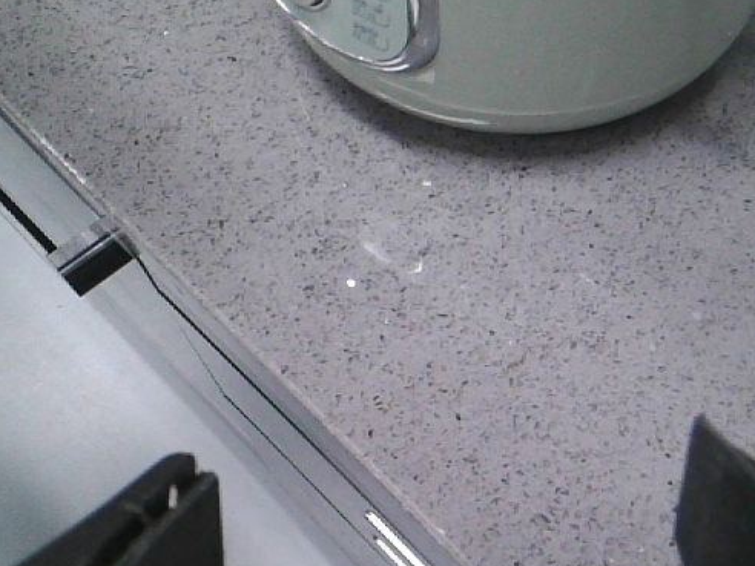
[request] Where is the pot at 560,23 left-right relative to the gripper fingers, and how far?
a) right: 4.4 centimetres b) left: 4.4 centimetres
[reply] a
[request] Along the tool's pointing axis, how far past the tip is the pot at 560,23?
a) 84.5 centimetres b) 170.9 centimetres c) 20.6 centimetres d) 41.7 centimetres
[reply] c
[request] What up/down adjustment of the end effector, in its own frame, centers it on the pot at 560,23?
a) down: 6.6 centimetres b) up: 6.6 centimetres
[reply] b
